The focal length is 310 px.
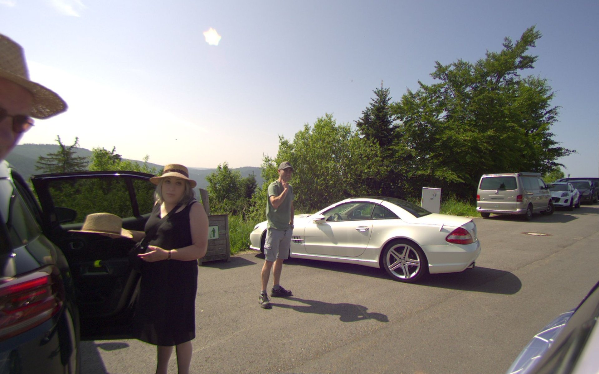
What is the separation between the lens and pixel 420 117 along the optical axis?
19027 millimetres

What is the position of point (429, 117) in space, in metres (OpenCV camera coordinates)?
(7.54, -3.59, 17.45)

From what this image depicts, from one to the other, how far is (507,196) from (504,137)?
26.7 ft

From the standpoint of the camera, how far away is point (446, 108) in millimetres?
18504

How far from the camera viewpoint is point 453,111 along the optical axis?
1868cm

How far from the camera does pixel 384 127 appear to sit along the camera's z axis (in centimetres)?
2070

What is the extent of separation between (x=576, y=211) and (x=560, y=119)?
11282mm

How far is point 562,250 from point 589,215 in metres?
9.96

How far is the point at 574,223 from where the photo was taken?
1159 centimetres

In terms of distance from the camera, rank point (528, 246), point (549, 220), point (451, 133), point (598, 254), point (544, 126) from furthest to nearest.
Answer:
1. point (544, 126)
2. point (451, 133)
3. point (549, 220)
4. point (528, 246)
5. point (598, 254)

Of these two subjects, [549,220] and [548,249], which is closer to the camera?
[548,249]

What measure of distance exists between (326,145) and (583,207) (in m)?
15.5

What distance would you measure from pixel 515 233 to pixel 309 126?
12.9 metres

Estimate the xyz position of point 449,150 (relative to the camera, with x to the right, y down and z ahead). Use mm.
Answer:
(10610, -2188, 21396)

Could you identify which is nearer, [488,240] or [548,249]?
[548,249]

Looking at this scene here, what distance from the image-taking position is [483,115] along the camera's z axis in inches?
711

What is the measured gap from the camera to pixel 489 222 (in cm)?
1239

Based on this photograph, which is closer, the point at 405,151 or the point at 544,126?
the point at 405,151

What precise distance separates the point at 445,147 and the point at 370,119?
5.17 metres

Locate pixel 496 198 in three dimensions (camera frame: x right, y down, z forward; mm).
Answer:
(8744, 622, 13485)

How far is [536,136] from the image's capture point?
24.1 meters

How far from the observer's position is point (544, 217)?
13.5m

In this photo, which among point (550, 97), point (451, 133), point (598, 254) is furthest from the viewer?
point (550, 97)
